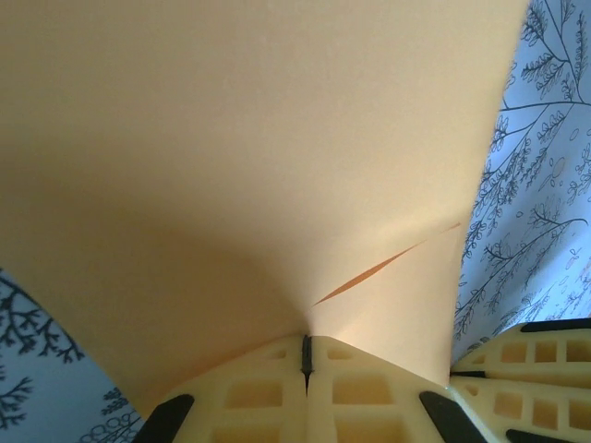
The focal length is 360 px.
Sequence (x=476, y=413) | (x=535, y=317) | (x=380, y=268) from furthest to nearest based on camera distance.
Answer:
(x=535, y=317)
(x=476, y=413)
(x=380, y=268)

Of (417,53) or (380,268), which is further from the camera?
(380,268)

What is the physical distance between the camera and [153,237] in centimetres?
6.0

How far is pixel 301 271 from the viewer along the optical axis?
0.275 feet

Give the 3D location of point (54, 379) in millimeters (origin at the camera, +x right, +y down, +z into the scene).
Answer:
(-41, 27, 60)

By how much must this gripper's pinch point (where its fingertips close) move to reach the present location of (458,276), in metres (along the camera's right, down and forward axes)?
(0.057, -0.014, 0.037)

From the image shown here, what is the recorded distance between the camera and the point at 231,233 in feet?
0.226

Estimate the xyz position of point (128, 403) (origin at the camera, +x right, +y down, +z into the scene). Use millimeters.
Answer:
(-34, 36, 70)

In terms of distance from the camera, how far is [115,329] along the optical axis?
0.205 ft

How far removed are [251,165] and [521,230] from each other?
13.1cm

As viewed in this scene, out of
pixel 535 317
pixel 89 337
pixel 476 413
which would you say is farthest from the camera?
pixel 535 317

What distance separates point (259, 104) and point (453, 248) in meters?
0.088

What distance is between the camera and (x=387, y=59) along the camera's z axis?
2.95 inches

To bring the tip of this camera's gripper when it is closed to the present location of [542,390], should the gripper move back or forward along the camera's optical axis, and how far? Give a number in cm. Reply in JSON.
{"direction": "forward", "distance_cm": 3.4}

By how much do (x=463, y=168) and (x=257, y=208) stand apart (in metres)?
0.069

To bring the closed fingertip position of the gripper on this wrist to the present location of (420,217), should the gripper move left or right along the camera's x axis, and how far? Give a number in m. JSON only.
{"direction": "right", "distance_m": 0.033}

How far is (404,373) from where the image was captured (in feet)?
0.229

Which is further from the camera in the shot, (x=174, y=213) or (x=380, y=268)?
(x=380, y=268)

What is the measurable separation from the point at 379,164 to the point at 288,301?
39mm

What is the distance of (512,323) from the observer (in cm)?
18.7

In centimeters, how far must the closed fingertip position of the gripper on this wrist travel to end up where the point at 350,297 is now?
1.9

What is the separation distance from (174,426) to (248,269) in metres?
0.031

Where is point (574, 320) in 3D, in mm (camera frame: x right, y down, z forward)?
(113, 40, 145)

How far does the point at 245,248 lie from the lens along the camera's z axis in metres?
0.072

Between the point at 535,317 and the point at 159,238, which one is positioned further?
the point at 535,317

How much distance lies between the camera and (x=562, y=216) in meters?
0.171

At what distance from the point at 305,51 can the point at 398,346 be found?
0.101 metres
